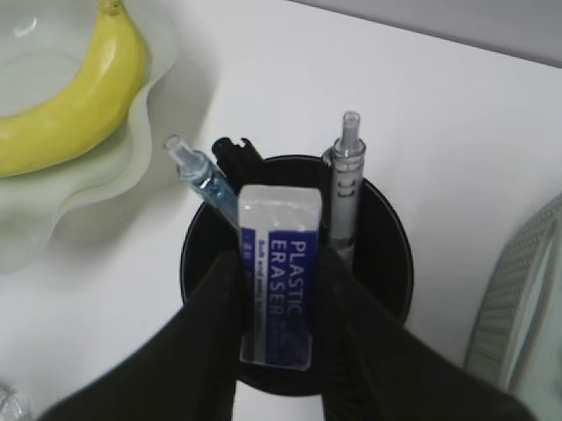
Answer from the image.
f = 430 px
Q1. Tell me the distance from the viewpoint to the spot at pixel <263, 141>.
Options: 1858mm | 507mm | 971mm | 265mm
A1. 265mm

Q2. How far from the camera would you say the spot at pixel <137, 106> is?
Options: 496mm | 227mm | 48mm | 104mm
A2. 227mm

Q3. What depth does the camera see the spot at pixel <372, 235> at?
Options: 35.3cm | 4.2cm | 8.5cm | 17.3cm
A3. 17.3cm

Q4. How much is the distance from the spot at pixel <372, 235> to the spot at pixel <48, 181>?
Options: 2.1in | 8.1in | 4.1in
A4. 8.1in

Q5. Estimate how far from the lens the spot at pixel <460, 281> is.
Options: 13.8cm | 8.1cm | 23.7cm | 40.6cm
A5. 23.7cm

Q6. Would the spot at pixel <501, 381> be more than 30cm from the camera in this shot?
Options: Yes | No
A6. No

